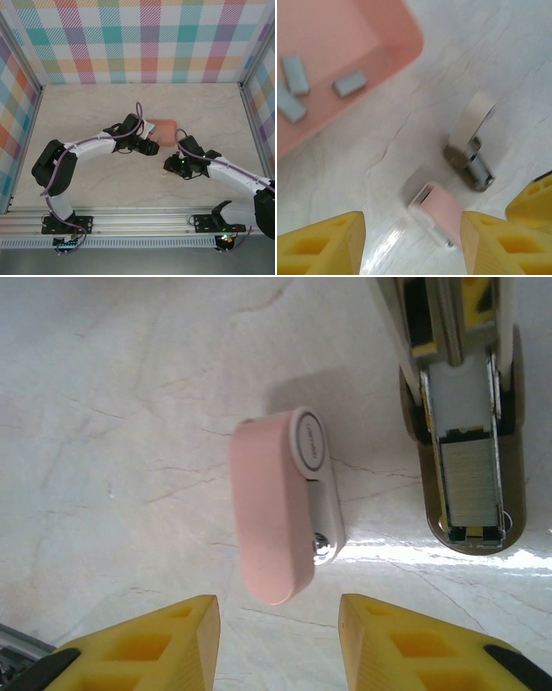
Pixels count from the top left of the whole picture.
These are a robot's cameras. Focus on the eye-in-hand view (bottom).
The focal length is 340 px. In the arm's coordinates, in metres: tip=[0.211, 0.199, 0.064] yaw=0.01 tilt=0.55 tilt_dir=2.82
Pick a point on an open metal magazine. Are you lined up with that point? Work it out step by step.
Open metal magazine: at (470, 475)
Going straight down, the gripper lands at: (311, 574)
Offset right in the picture: about 0.041 m
Offset up in the picture: about 0.035 m
Picture right, in the arm's axes = (cos(yaw), sin(yaw)) = (cos(0.01), sin(0.01)) = (1.000, 0.010)
Picture up, in the arm's axes = (-sin(yaw), cos(yaw)) = (-0.010, 1.000)
Move = offset right * picture right + offset up * picture up = 0.041 * (1.000, 0.010) + 0.035 * (-0.010, 1.000) = (0.041, 0.035) m
New position = tip + move = (0.211, 0.199) + (0.041, 0.035) = (0.252, 0.234) m
Length of the move = sqrt(0.041^2 + 0.035^2) = 0.054 m
Lined up (within 0.02 m)? 0.054 >= 0.02, so no
